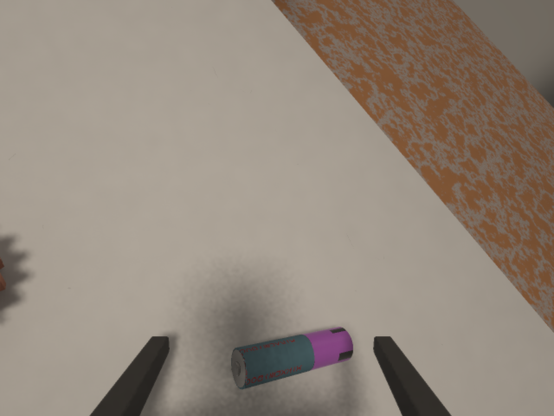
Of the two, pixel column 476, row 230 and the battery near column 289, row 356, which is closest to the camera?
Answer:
the battery near column 289, row 356
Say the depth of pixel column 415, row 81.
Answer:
approximately 200.0 cm
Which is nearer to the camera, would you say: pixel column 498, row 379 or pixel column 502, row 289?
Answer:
pixel column 498, row 379
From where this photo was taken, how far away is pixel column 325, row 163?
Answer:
approximately 27.2 cm
